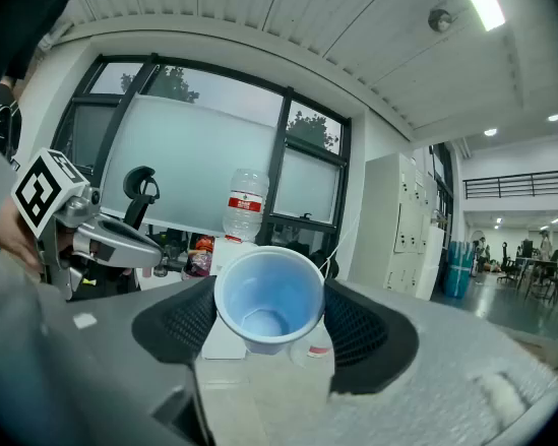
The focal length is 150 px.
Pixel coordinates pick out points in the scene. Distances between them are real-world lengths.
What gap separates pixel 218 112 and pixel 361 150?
1.58 metres

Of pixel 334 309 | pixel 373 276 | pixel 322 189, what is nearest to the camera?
pixel 334 309

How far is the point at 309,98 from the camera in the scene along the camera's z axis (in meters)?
1.49

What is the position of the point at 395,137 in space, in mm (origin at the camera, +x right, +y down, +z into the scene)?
(1663, -1154, 1696)

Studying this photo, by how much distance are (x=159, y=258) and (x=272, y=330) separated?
0.15 m

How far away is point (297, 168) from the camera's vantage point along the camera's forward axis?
1.54 m

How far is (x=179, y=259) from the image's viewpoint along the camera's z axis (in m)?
1.37

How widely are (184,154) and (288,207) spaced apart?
1.12 metres

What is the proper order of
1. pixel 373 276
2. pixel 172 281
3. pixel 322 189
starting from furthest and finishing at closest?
pixel 322 189, pixel 373 276, pixel 172 281

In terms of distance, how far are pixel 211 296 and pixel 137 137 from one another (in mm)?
1789

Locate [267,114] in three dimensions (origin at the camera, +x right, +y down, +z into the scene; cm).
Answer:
(-10.7, -113.3, 138.4)

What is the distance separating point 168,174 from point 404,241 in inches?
84.58

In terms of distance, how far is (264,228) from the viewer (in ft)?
4.68

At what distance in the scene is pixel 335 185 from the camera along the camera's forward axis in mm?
1724

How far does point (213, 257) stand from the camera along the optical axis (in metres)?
0.76

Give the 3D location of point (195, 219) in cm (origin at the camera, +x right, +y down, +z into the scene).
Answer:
(-74.0, -1.8, 126.7)

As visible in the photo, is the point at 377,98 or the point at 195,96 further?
the point at 377,98

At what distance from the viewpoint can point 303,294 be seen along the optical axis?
0.341 ft

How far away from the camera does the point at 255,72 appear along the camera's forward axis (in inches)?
47.36

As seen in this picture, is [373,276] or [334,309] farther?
[373,276]

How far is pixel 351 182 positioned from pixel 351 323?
1791mm

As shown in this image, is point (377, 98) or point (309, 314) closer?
point (309, 314)

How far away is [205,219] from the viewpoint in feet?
4.25
